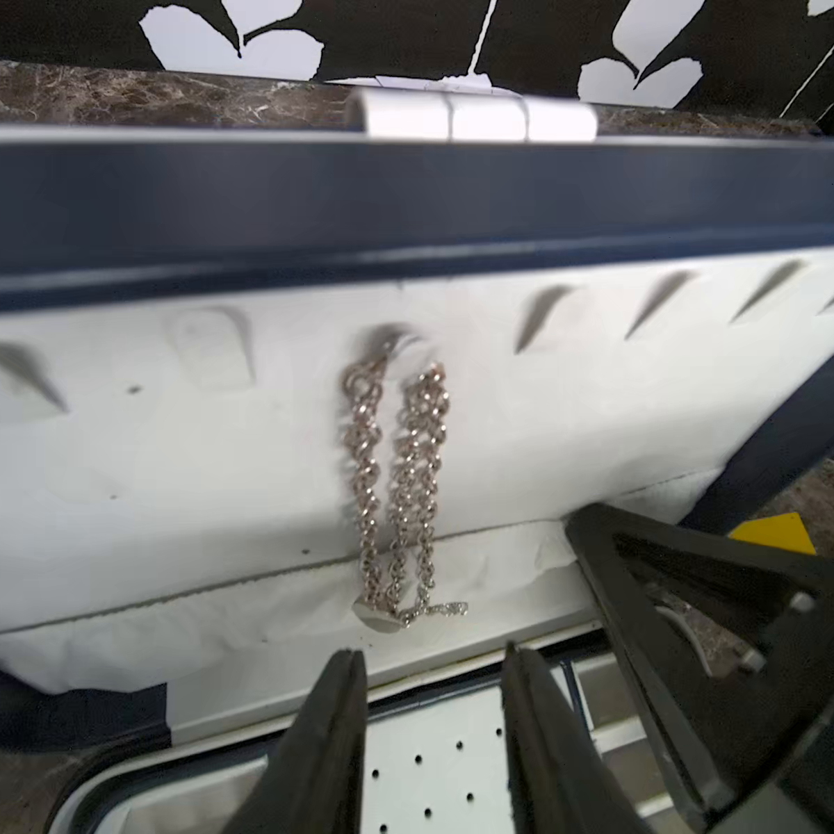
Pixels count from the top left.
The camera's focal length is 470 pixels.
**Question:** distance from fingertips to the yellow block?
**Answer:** It's 11.5 inches.

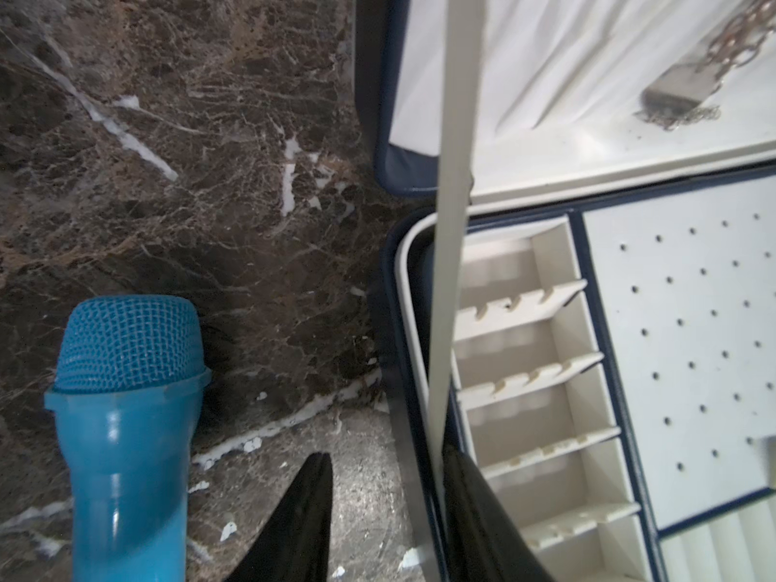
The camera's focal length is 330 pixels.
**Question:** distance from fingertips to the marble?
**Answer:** It's 8.2 inches.

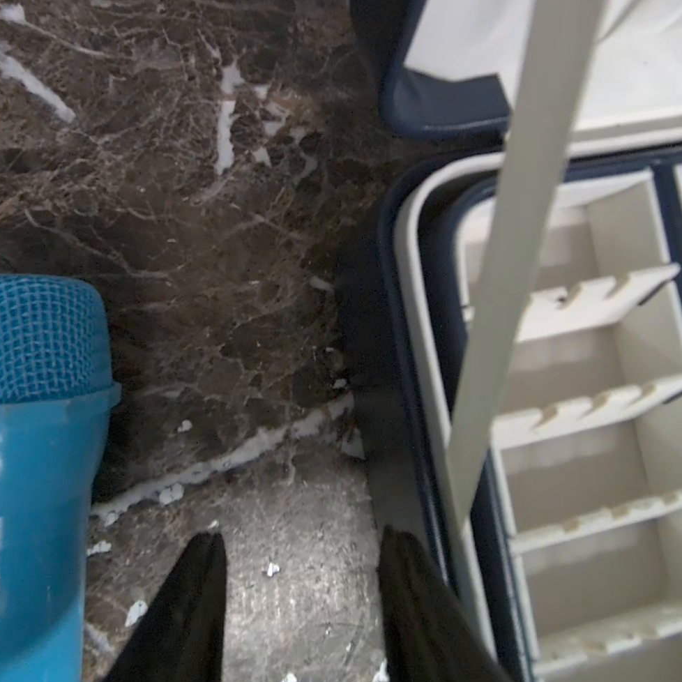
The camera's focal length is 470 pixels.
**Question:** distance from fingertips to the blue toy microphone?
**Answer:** It's 3.0 inches.

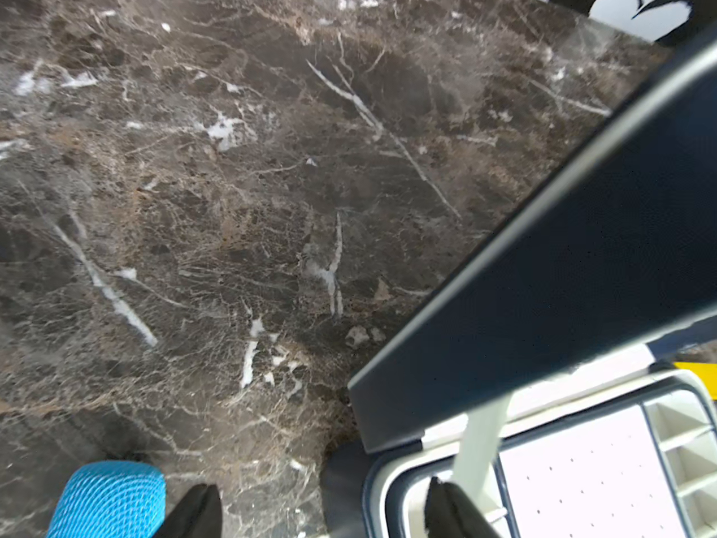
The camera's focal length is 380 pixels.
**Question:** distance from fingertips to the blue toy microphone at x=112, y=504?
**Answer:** It's 4.3 inches.

